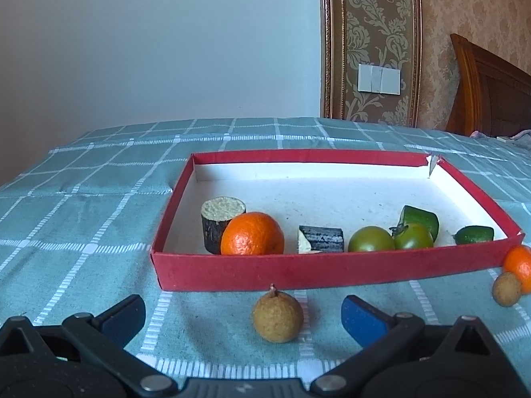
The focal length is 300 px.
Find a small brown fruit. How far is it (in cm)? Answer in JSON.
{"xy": [278, 315], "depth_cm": 14.6}
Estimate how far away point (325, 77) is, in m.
0.745
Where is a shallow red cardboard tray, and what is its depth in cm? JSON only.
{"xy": [180, 272], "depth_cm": 18.0}
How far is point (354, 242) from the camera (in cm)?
19.1
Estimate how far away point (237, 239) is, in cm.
17.9
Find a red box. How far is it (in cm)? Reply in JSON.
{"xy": [396, 176], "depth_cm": 33.4}
